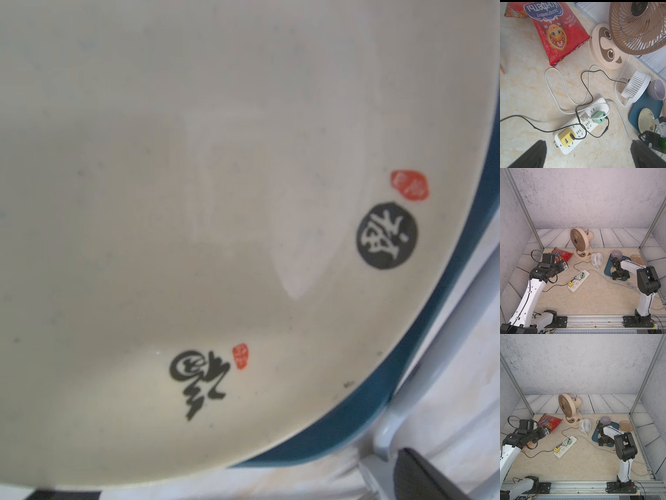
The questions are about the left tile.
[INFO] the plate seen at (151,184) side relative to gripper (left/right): left
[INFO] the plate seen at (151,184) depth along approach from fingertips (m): 0.015
